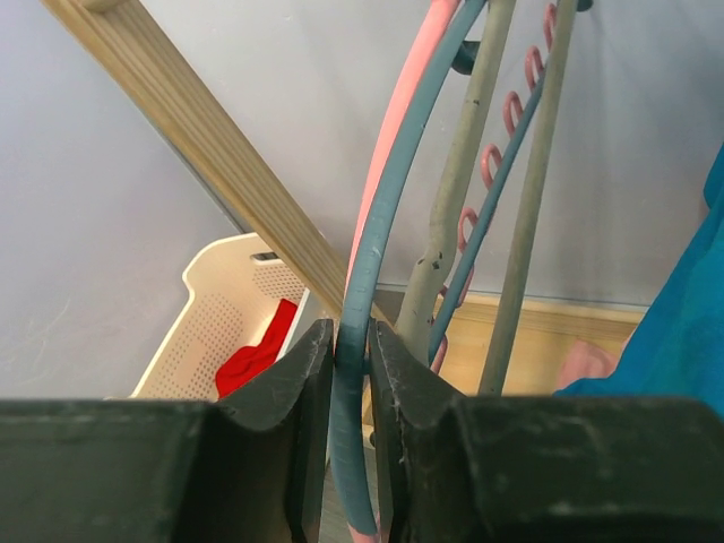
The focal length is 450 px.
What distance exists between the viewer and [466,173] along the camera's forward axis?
6.81 inches

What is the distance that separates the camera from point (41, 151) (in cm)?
55.6

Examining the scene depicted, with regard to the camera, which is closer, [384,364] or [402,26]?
[384,364]

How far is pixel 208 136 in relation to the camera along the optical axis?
336 millimetres

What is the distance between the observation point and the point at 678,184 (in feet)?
1.444

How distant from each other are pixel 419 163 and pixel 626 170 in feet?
0.747

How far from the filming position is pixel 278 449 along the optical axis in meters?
0.055

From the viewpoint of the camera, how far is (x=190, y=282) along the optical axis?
0.720 metres

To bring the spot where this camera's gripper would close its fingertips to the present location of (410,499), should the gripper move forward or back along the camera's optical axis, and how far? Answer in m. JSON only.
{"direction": "back", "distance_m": 0.088}

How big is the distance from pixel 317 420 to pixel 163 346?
2.108ft

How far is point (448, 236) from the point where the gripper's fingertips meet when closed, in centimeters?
5.1

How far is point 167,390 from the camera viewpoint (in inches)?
26.59

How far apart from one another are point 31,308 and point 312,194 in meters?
0.408

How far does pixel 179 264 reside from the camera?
0.731 m

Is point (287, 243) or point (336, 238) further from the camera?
point (336, 238)

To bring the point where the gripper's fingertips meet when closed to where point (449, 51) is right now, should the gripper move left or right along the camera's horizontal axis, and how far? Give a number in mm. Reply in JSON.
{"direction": "right", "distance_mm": 37}

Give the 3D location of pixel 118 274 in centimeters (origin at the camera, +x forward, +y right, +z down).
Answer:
(64.8, -34.9, -0.3)

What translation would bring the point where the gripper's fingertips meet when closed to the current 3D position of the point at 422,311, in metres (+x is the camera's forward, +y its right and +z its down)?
(0.005, 0.025, -0.006)

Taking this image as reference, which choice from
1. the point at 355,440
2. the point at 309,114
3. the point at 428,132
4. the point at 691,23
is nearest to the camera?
the point at 355,440

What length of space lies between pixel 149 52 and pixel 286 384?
292 millimetres

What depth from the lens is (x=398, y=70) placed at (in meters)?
0.469

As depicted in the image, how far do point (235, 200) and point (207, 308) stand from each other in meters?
0.423

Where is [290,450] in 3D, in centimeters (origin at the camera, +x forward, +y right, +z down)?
(6.4, -1.0, 2.5)

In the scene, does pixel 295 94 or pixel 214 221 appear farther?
pixel 214 221

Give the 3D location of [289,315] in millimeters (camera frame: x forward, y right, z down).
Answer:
(758, -114, 65)

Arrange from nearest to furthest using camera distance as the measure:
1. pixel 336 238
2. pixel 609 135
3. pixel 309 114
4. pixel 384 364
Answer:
pixel 384 364 → pixel 609 135 → pixel 309 114 → pixel 336 238

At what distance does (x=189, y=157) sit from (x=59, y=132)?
364 millimetres
